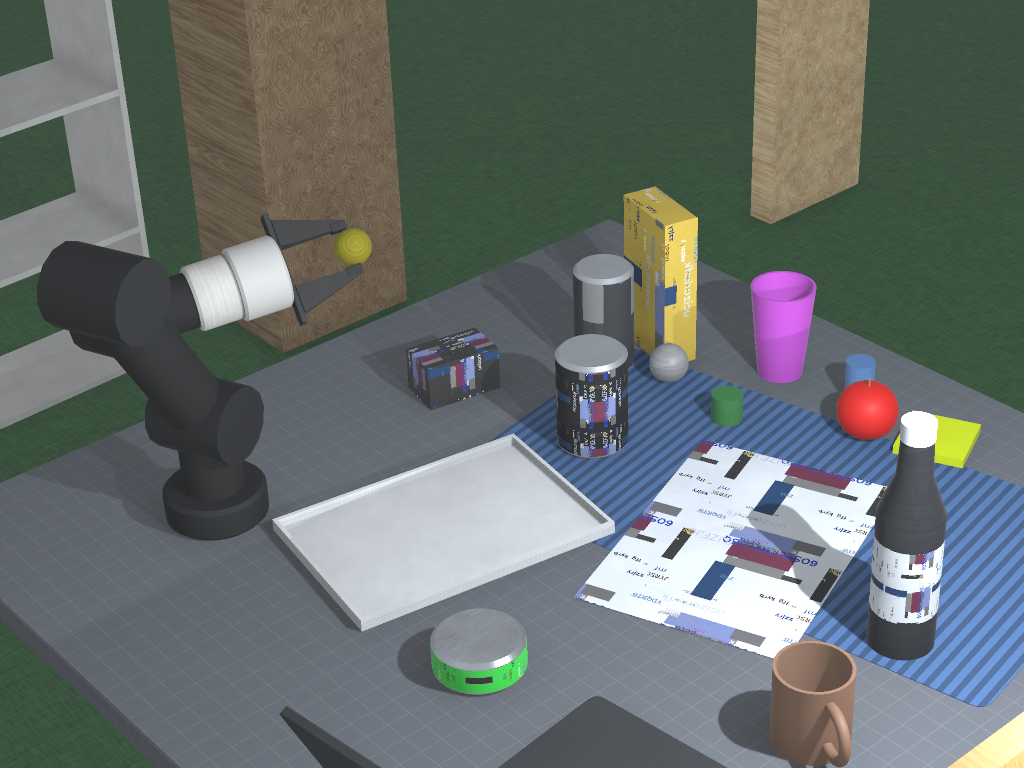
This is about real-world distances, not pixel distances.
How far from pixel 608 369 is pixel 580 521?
0.158 m

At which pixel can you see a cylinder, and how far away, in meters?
(727, 405), 2.034 meters

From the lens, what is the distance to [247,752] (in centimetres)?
164.4

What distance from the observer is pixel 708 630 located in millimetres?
1760

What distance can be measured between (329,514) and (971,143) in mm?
2773

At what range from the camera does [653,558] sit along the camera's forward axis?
6.086 feet

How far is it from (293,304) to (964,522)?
72.1 cm

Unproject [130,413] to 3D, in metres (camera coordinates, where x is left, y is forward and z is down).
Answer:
(0.683, 3.490, 0.053)

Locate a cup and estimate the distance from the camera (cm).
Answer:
(781, 323), 207.2 cm

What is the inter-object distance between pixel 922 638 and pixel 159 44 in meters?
3.717

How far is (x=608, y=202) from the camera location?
4150 mm

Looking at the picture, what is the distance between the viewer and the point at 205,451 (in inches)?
73.09

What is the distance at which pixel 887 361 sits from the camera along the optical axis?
2151 millimetres

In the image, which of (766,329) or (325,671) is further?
(766,329)

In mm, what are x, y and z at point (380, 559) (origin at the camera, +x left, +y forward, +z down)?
(126, 1864, 168)

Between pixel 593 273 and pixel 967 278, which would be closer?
pixel 593 273

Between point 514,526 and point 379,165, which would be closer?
point 514,526

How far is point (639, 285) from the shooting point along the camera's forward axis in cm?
215.3

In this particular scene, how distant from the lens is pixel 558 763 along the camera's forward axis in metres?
1.602
